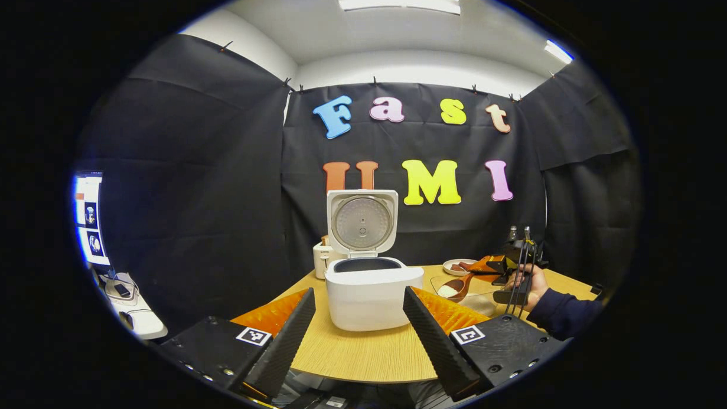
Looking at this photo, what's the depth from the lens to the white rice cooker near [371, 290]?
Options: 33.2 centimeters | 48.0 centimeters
33.2 centimeters
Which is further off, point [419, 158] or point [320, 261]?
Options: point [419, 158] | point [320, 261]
point [419, 158]
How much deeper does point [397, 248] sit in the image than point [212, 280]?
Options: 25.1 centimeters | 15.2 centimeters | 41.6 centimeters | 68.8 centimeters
41.6 centimeters
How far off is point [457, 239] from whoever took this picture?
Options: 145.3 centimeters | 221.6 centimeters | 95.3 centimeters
95.3 centimeters
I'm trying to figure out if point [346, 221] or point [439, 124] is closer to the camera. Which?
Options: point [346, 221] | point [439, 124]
point [346, 221]
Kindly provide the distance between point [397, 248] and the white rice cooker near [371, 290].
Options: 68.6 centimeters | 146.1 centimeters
68.6 centimeters
